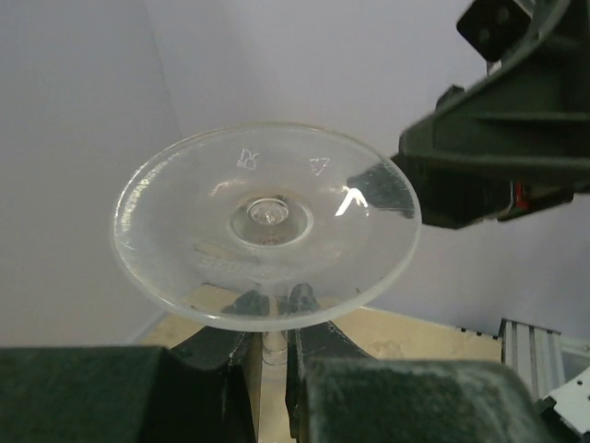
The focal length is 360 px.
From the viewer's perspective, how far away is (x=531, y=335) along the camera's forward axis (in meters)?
0.68

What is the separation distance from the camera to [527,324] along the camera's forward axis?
0.70m

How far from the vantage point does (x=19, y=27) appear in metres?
0.53

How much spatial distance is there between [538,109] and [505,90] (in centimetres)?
1.7

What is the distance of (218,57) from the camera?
706mm

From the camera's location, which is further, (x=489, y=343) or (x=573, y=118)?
(x=489, y=343)

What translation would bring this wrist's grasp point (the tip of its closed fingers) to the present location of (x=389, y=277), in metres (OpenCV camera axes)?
(0.031, -0.012, -0.059)

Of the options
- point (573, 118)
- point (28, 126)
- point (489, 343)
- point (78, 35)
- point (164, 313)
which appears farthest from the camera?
point (164, 313)

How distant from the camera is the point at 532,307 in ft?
2.22

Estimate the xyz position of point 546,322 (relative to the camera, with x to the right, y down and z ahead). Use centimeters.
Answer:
(47.4, 18.8, 68.1)

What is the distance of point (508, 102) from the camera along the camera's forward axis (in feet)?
0.50

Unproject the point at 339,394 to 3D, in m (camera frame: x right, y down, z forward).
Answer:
(0.003, 0.014, 0.030)

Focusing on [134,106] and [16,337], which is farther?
[134,106]

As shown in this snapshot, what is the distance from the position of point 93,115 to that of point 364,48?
0.50m

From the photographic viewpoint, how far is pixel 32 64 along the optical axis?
554 mm

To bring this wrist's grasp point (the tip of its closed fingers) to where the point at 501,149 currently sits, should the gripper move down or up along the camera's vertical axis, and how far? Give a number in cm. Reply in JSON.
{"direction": "up", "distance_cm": 5.6}

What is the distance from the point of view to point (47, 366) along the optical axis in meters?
0.03

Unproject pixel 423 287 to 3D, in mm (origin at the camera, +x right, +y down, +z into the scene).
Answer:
(261, 132, 754)

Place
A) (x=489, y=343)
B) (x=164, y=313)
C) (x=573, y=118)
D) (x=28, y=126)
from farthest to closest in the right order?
(x=164, y=313)
(x=489, y=343)
(x=28, y=126)
(x=573, y=118)

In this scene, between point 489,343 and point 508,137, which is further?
point 489,343

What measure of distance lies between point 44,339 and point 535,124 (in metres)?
0.77

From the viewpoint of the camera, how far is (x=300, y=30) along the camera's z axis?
61.8 centimetres

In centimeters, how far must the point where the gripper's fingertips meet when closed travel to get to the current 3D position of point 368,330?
64.9

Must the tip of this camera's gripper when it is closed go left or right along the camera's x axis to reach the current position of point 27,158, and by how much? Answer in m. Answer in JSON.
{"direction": "left", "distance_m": 0.426}

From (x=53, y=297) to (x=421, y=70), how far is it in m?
0.74

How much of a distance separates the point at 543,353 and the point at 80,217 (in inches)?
34.82

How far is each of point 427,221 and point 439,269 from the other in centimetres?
53.9
